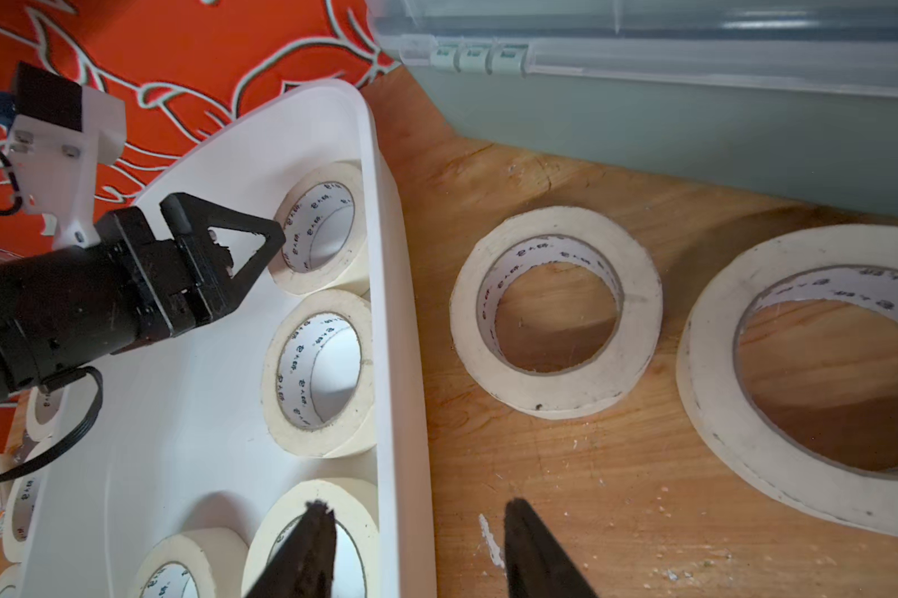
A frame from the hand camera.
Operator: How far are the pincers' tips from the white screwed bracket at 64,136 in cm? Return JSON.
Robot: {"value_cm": 28.8}
